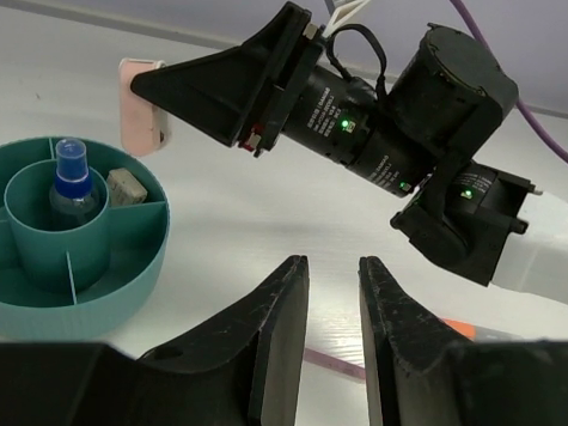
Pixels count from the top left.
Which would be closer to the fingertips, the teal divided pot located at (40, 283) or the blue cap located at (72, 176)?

Go with the blue cap.

